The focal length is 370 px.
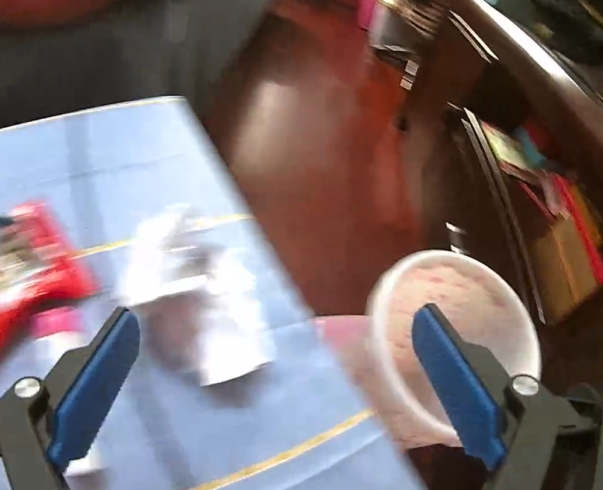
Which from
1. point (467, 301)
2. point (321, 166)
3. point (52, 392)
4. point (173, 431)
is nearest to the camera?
point (52, 392)

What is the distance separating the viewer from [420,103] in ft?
3.898

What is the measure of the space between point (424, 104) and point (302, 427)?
1.198 meters

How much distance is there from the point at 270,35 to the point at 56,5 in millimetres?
1542

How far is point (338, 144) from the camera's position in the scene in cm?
124.0

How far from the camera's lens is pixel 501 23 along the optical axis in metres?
0.681

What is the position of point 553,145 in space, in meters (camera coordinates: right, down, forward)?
(0.595, -0.213, 0.696)

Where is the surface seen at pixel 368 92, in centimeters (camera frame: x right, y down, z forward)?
(31.0, -67.6, 154.2)

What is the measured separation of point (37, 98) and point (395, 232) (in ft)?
3.109

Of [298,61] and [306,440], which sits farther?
[298,61]

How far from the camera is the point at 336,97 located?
143.4 centimetres

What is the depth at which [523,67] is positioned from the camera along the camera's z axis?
60.1 cm

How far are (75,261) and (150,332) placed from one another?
62 mm

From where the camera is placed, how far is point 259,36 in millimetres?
1611

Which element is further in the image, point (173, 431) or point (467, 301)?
point (467, 301)

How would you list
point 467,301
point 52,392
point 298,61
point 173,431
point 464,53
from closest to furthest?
point 52,392, point 173,431, point 467,301, point 464,53, point 298,61

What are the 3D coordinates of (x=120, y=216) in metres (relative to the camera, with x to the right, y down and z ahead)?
(-0.125, -0.018, 0.235)

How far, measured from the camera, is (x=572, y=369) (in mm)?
388

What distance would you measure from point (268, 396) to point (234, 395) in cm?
1.8

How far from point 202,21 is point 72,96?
35.4 cm

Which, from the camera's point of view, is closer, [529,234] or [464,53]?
[529,234]

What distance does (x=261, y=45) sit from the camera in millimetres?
1554

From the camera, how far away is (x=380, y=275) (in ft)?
3.136
